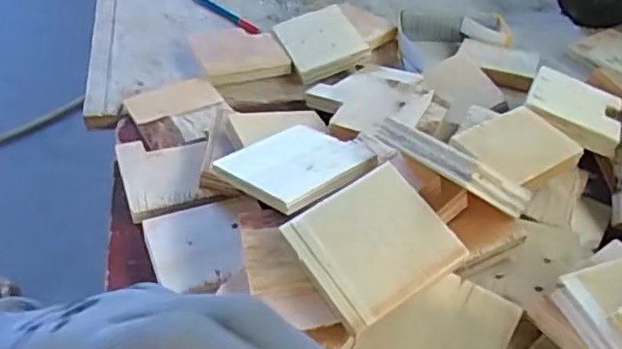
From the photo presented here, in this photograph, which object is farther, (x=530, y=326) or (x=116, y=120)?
(x=116, y=120)

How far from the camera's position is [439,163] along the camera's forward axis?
408 millimetres

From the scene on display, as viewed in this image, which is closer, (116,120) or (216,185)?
(216,185)

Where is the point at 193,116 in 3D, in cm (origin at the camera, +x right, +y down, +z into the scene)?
(-11.2, -5.6, 58.8)

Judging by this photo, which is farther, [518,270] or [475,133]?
[475,133]

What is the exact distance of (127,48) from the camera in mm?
675

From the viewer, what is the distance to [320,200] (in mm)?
412

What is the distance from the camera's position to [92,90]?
617 mm

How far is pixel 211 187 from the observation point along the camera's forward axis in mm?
500

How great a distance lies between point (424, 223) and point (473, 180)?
42 millimetres

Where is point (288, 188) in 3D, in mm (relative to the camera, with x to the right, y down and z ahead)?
(-16, 10, 428)

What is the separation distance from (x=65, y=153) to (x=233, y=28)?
3.066 feet

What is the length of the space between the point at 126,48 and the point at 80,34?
1104 mm

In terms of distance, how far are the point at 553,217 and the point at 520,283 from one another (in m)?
0.081

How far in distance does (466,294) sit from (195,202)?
8.76 inches

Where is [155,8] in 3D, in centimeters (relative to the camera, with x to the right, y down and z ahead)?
(-18.5, -19.9, 73.2)

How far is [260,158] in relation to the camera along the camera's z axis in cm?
46.5

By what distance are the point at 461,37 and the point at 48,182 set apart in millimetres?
1147

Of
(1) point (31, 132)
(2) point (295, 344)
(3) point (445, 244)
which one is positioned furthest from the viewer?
(1) point (31, 132)

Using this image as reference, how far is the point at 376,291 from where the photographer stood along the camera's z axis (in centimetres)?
37.0

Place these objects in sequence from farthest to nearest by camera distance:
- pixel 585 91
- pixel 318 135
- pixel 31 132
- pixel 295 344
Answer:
pixel 31 132
pixel 585 91
pixel 318 135
pixel 295 344

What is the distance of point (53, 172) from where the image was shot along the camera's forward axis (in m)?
1.502

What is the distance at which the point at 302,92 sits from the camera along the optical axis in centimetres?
63.2
